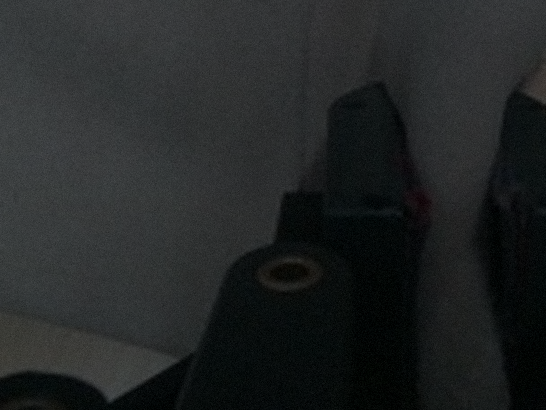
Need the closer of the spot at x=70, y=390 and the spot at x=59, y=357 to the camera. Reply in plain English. Looking at the spot at x=70, y=390 and the spot at x=59, y=357, what sits nearer the lens is the spot at x=70, y=390.
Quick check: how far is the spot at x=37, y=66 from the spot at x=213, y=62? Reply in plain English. Measured in 3D, the distance from the spot at x=37, y=66 to the spot at x=213, y=62 is 2.4 centimeters.
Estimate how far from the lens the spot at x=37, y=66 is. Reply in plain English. The distance between the lens and the spot at x=37, y=66 is 11.1 centimeters.
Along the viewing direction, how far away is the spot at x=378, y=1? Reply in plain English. The spot at x=378, y=1 appears at a camera distance of 11.1 centimeters.
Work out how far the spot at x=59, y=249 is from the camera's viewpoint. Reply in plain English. The spot at x=59, y=249 sits 10.4 centimeters from the camera.
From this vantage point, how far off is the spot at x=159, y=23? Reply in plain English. In this image, the depth of the spot at x=159, y=23 is roughly 11.2 centimeters.
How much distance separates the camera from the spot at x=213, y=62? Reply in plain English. Along the camera's viewing axis, the spot at x=213, y=62 is 11.0 centimeters out.
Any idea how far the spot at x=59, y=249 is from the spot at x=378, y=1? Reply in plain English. The direct distance between the spot at x=59, y=249 and the spot at x=378, y=1 works out to 5.6 centimeters.
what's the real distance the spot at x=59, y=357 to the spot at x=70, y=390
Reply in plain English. Taking depth into account, the spot at x=59, y=357 and the spot at x=70, y=390 are 16.2 centimeters apart.
